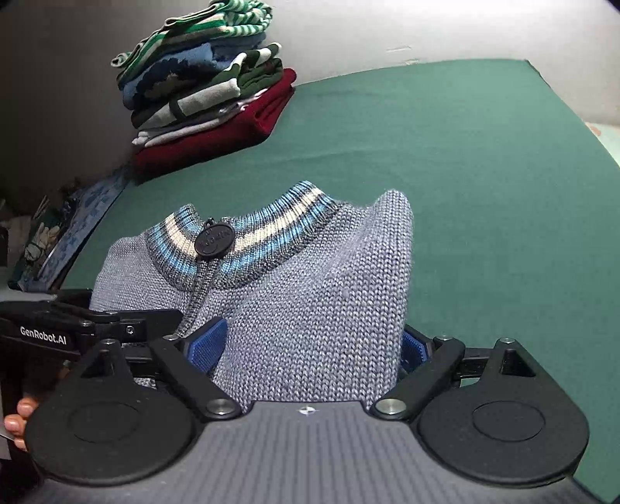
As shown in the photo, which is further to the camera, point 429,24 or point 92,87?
point 92,87

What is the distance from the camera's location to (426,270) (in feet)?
0.58

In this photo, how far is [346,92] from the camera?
40.5 centimetres

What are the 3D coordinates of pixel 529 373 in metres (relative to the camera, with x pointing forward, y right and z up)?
(0.062, 0.066, -0.037)

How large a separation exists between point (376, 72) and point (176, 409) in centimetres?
54.3

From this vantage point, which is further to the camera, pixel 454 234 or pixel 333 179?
pixel 333 179

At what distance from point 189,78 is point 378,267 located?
15.29 inches

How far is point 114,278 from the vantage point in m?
0.20

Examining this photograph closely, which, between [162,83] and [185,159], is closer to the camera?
[162,83]

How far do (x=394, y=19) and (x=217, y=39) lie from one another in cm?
30.6

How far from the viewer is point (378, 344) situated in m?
0.08

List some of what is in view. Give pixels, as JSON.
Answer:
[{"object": "folded grey knit sweater", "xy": [318, 306]}]

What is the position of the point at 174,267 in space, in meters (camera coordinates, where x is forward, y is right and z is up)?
(0.187, -0.094, -0.011)

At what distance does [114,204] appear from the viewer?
47.0cm

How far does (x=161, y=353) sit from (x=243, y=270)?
0.09m

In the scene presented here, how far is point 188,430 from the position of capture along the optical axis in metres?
0.05

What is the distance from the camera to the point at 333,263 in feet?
0.39

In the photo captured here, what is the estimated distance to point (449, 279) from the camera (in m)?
0.17
